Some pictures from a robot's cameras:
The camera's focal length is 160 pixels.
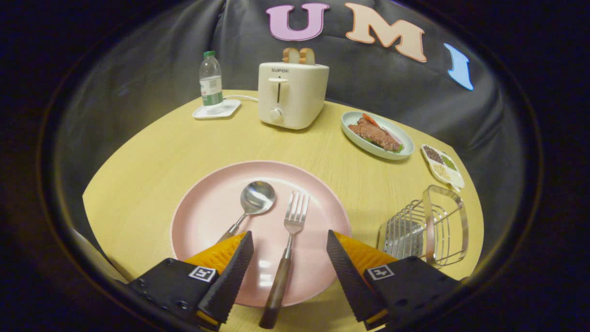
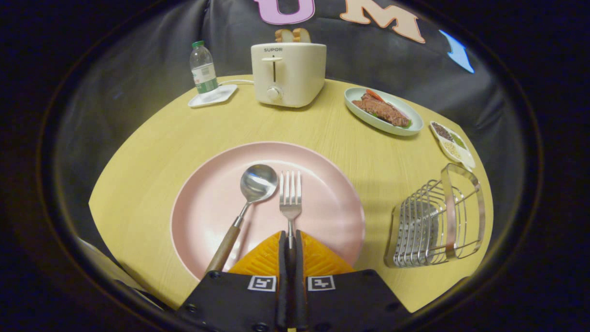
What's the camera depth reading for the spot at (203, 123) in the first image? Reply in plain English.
Seen from the camera, the spot at (203, 123) in the first image lies at a depth of 37.4 cm.
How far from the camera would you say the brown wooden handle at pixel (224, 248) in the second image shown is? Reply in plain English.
The brown wooden handle at pixel (224, 248) in the second image shown appears at a camera distance of 11.1 cm.
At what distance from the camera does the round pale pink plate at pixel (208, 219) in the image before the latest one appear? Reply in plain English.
The estimated depth of the round pale pink plate at pixel (208, 219) in the image before the latest one from the camera is 17.2 cm.
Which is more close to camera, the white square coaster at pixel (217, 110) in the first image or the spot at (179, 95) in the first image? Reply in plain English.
Of the two, the white square coaster at pixel (217, 110) in the first image and the spot at (179, 95) in the first image, the one nearest the camera is the white square coaster at pixel (217, 110) in the first image.
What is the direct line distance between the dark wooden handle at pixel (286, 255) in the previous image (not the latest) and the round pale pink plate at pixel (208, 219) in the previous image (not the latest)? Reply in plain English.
The distance separating the dark wooden handle at pixel (286, 255) in the previous image (not the latest) and the round pale pink plate at pixel (208, 219) in the previous image (not the latest) is roughly 11.2 cm.
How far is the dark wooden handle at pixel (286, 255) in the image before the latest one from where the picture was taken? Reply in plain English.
The distance from the camera to the dark wooden handle at pixel (286, 255) in the image before the latest one is 14.5 cm.
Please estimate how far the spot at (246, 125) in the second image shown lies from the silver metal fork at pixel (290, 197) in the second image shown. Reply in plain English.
The real-world distance between the spot at (246, 125) in the second image shown and the silver metal fork at pixel (290, 197) in the second image shown is approximately 19.2 cm.
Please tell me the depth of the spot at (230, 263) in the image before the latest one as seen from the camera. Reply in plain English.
The distance between the lens and the spot at (230, 263) in the image before the latest one is 8.0 cm.
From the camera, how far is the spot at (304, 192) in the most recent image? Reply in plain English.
Seen from the camera, the spot at (304, 192) in the most recent image lies at a depth of 18.7 cm.
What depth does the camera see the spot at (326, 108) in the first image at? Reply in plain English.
The range from the camera to the spot at (326, 108) in the first image is 48.2 cm.
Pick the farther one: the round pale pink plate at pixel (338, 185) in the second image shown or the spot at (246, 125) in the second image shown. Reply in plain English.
Of the round pale pink plate at pixel (338, 185) in the second image shown and the spot at (246, 125) in the second image shown, the one sitting further away is the spot at (246, 125) in the second image shown.
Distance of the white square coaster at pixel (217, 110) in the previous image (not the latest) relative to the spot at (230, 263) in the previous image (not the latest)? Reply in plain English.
The 3D distance between the spot at (230, 263) in the previous image (not the latest) and the white square coaster at pixel (217, 110) in the previous image (not the latest) comes to 46.3 cm.
